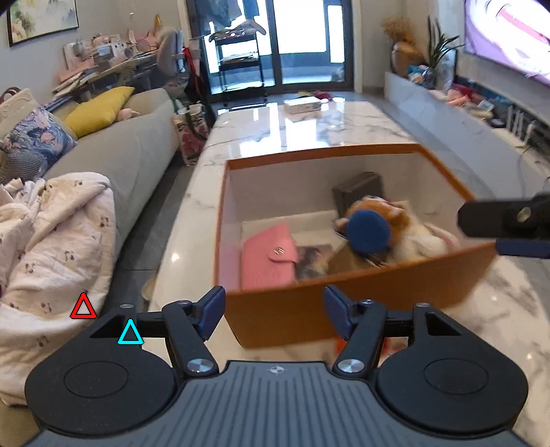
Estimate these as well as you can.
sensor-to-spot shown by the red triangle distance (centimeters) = 48.3
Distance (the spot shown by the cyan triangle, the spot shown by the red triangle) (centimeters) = 61.3
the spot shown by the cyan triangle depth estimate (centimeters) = 7.1
